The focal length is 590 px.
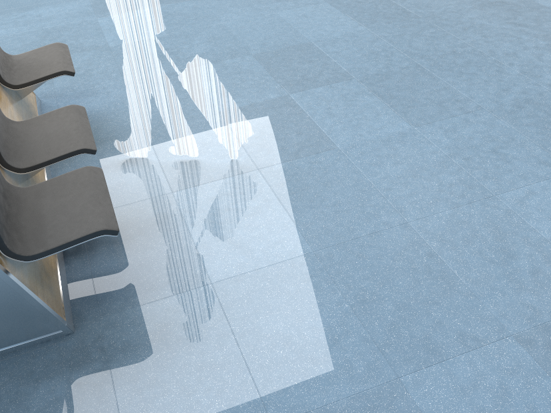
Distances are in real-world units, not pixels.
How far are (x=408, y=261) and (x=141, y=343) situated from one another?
1.20 metres

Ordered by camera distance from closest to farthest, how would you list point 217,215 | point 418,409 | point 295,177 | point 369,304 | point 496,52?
point 418,409 → point 369,304 → point 217,215 → point 295,177 → point 496,52

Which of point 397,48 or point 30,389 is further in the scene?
point 397,48

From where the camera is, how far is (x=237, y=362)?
2.26 metres

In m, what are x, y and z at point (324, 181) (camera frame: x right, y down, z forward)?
(0.26, -0.13, 3.15)

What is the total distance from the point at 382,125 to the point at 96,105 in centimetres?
192

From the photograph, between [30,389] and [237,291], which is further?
[237,291]

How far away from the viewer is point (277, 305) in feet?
8.13

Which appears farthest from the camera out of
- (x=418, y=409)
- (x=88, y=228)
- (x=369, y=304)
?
(x=369, y=304)

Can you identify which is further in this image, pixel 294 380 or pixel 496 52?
pixel 496 52

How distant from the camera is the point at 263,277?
2.61 metres

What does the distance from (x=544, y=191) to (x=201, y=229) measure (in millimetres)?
1708

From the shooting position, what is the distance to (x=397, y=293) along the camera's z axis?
2499 millimetres

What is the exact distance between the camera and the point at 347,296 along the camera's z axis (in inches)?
98.5

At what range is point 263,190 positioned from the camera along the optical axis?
3.12 metres

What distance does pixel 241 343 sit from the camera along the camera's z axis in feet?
7.65

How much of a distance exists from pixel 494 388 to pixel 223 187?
1.65m

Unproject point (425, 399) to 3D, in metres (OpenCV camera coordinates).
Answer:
(0.52, 0.68, 2.10)

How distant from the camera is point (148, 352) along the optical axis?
232cm

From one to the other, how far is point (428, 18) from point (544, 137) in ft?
6.21

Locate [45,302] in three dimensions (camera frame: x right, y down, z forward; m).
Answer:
(-0.91, 0.38, 2.31)

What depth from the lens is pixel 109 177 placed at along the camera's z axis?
10.8 feet

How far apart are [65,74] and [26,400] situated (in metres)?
2.04
